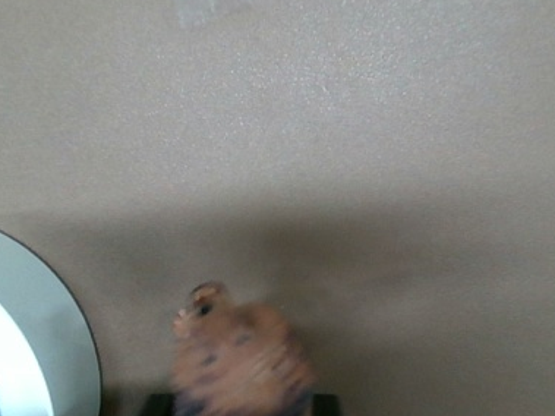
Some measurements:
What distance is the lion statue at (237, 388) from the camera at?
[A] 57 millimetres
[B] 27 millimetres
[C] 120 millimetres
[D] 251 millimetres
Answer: [C]
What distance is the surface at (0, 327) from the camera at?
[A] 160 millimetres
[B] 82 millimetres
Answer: [A]
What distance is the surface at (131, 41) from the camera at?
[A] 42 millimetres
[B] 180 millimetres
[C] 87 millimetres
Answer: [B]
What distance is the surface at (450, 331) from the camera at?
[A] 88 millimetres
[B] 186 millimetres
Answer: [B]
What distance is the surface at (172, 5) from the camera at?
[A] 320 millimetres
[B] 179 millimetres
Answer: [B]
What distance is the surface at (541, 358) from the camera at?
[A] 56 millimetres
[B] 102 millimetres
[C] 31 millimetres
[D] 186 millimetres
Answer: [D]
